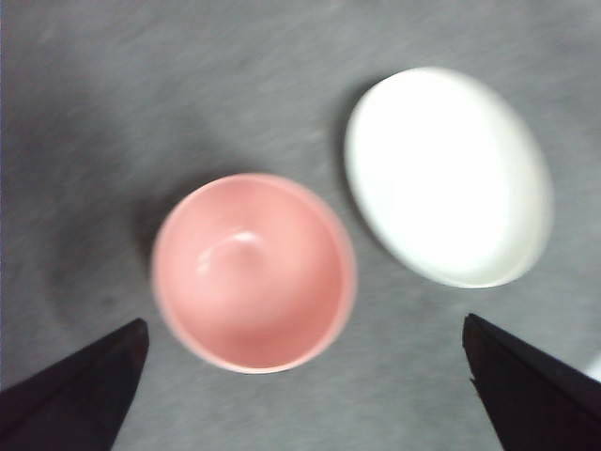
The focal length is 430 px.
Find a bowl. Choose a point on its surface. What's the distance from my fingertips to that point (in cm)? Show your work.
Where the fingertips would meet: at (310, 328), depth ≈ 12.3 cm
Bowl: at (255, 274), depth ≈ 30.8 cm
Ahead = object depth − fingertip depth = 30.8 − 12.3 = 18.5 cm
Right of the fingertips ≈ -3.8 cm
Down from the fingertips ≈ 0.6 cm
Total distance = √(ahead² + right² + down²) = √(18.5² + (-3.8)² + 0.6²) = 18.9 cm
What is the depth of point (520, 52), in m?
0.488
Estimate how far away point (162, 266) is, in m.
0.250
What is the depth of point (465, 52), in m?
0.457
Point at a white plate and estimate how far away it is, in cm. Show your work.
Pixel: (449, 180)
Opposite edges: (397, 74), (501, 283)
Span in the image = √((501 − 397)² + (283 − 74)²) = 233 px
Real span ≈ 20.3 cm
Distance = focal length × real span ÷ span in the image = 430 × 20.3 ÷ 233 = 37.5 cm
